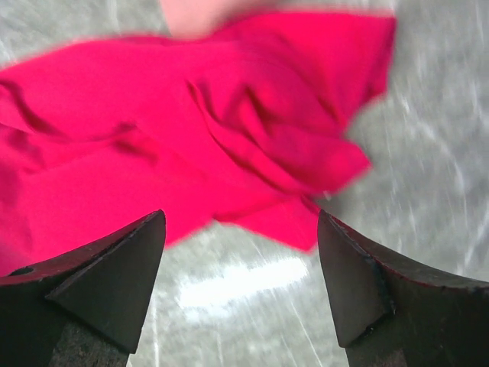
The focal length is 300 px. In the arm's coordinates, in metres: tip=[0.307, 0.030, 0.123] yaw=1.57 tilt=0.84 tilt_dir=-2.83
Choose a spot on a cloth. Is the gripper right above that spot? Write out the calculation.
Cloth: pixel (219, 128)
Spot straight below the gripper: (280, 196)
Error right in the picture ≈ -0.035 m
Error up in the picture ≈ 0.049 m
Picture right, in the arm's axes = (cos(yaw), sin(yaw)) = (cos(1.57), sin(1.57)) = (0.001, 1.000)
Picture up, in the arm's axes = (-sin(yaw), cos(yaw)) = (-1.000, 0.001)
Move = error right × picture right + error up × picture up = -0.035 × (0.001, 1.000) + 0.049 × (-1.000, 0.001) = (-0.049, -0.035) m
Target = tip + move = (0.307, 0.030) + (-0.049, -0.035) = (0.258, -0.005) m
Distance to move = √((-0.049)² + (-0.035)²) = 0.060 m
Lined up (within 0.02 m)? 0.060 ≥ 0.02, so no
